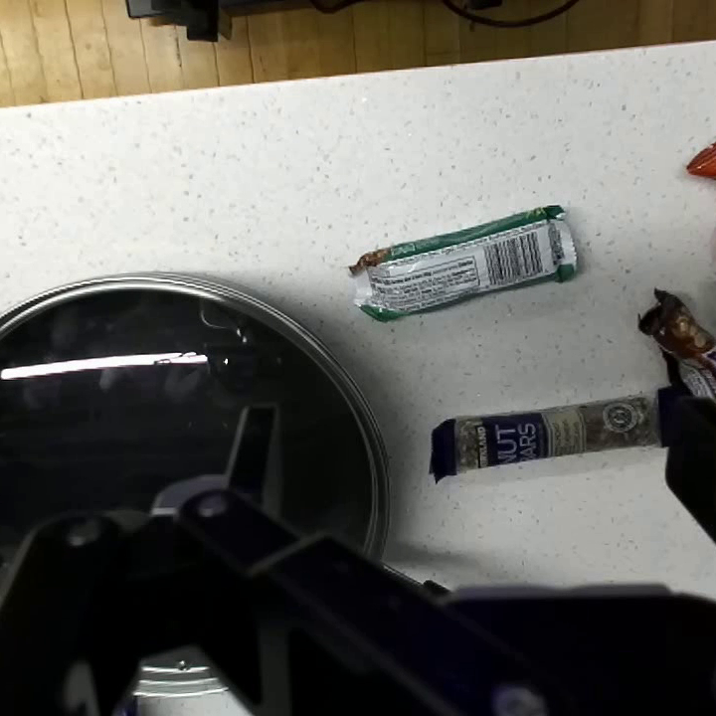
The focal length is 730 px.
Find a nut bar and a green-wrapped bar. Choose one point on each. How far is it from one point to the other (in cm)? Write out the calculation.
Nut bar: pixel (551, 433), depth ≈ 46.1 cm
Green-wrapped bar: pixel (466, 268), depth ≈ 42.3 cm
Offset across the image ≈ 11.7 cm
Depth offset = 46.1 - 42.3 = 3.8 cm
Straight-line distance = √(offset across the image² + depth offset²) = √(11.7² + 3.8²) = 12.3 cm
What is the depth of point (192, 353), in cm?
46.2
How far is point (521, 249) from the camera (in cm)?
42.0
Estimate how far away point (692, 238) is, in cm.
44.4
